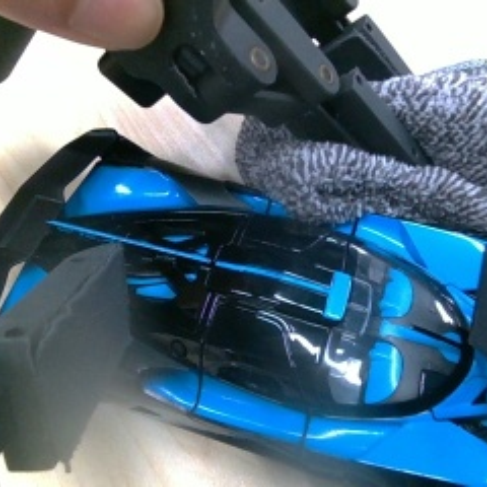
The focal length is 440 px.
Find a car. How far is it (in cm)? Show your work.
Position in the image: (305, 358)
Edges: (253, 443), (313, 224)
Apparent size = sqrt((313 - 253)^2 + (443 - 224)^2) = 227 px
Physical size: about 5.3 cm
Distance = focal length * physical size / apparent size = 440 * 5.3 / 227 = 10.3 cm
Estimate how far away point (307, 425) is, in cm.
9.3
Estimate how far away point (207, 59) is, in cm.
8.5
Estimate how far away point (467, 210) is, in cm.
11.7
